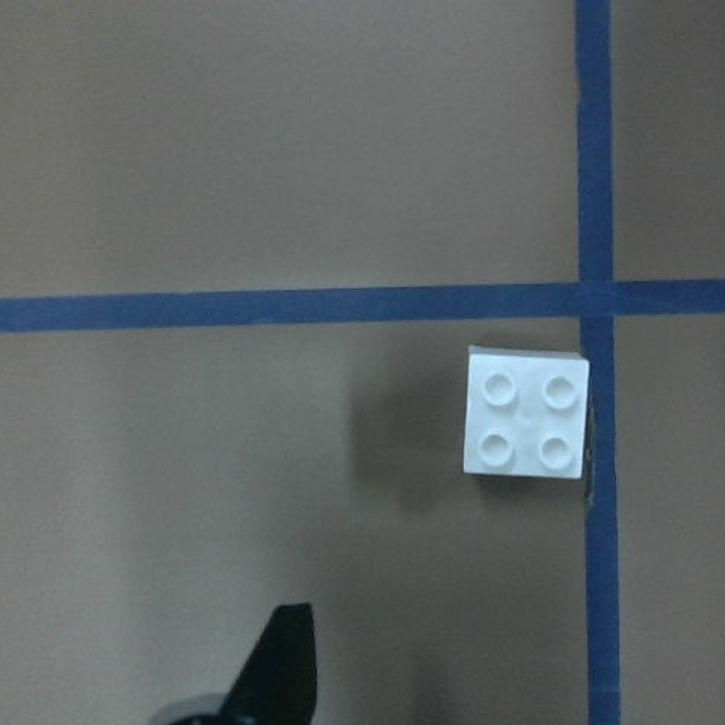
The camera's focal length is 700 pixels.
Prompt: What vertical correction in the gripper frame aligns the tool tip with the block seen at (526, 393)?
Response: 0.047 metres up

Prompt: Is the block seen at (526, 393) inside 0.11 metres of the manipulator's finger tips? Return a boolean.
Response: true

